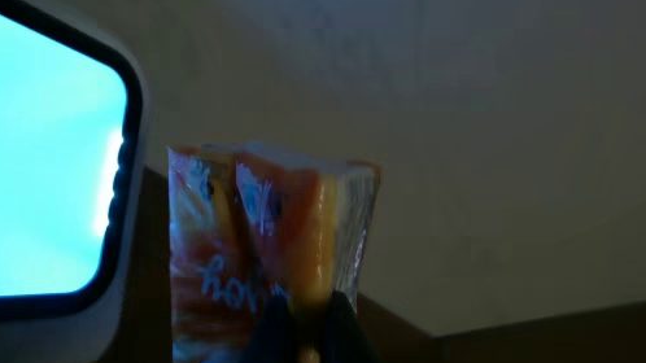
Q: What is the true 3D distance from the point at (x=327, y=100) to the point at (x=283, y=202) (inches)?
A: 5.7 in.
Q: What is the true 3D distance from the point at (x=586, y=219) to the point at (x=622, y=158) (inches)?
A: 3.9 in.
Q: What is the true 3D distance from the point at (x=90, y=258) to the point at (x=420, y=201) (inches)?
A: 9.8 in.
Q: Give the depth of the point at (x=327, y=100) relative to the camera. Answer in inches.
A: 8.8 in.
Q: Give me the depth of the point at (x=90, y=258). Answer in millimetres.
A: 132 mm.
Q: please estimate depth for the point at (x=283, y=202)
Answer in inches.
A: 3.5 in.
